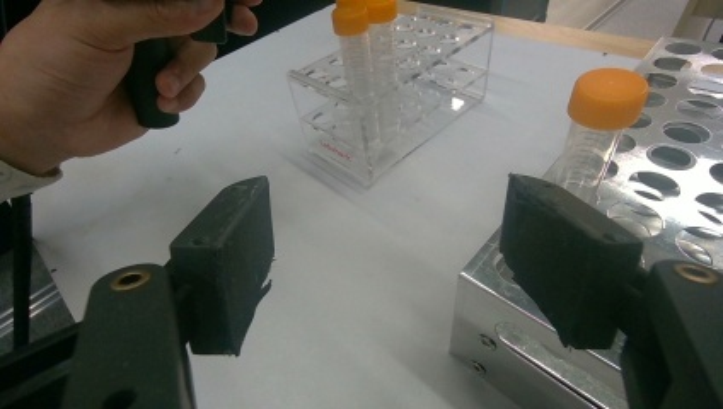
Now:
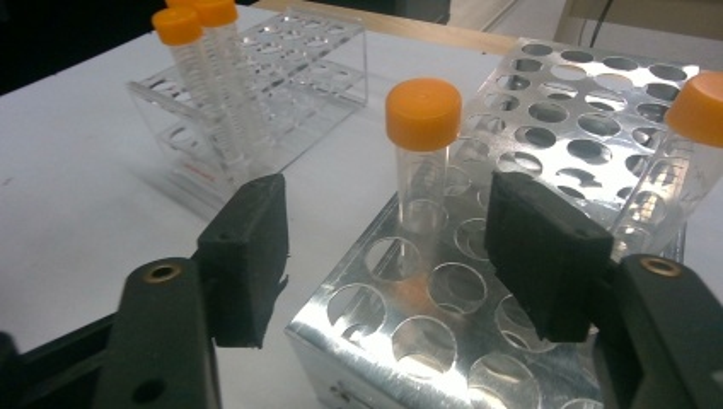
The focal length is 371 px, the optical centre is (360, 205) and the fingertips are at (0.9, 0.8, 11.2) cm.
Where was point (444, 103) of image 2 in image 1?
[631, 88]
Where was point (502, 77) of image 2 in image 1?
[644, 75]
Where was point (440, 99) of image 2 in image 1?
[628, 85]
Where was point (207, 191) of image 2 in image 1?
[339, 169]
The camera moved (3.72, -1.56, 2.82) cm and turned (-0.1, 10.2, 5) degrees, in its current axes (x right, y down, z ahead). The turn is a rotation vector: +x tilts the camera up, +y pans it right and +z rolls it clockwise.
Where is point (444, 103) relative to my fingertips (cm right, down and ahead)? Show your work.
Match in image 1: (631, 88)
Lens distortion: small
Without the rotation = (631, 88) rotated by (0.1, -10.2, -5) degrees = (531, 81)
Shift in x = 531 - 444 = 87 px
Pixels from centre = 531 - 360 = 171 px
Depth = (focal length * move right - pixels from centre * move ahead) / shift = (371 * 3.72 - 171 * 2.82) / 87 = (1380.12 - 482.22) / 87 = 897.9 / 87 = 10.3 cm
Right of the camera = (x - centre x) * depth / focal length = (444 - 360) * 10.3 / 371 = 2.3 cm
Down from the camera = (y - centre y) * depth / focal length = (103 - 205) * 10.3 / 371 = -2.8 cm
Offset = (right, down, depth) - fingertips = (2.3, -2.8, 10.3) - (0.9, 0.8, 11.2) = (1.4, -3.6, -0.9) cm
Between the fingers? no
